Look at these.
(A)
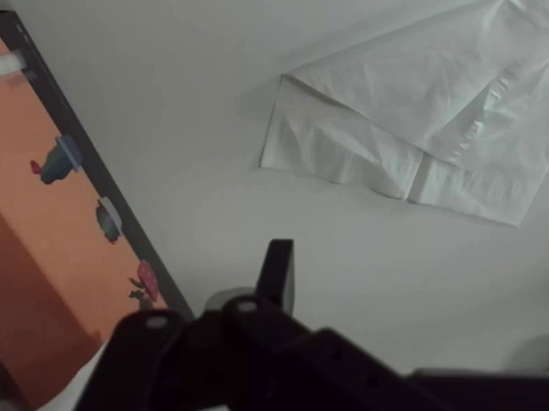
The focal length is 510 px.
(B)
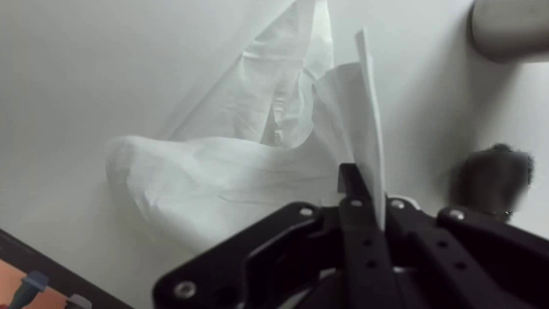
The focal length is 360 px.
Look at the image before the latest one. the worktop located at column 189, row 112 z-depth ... 32.5 cm
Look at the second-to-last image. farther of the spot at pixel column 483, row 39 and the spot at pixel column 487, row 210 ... the spot at pixel column 487, row 210
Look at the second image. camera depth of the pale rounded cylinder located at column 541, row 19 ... 30.9 cm
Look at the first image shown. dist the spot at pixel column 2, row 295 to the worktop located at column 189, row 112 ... 15.0 cm
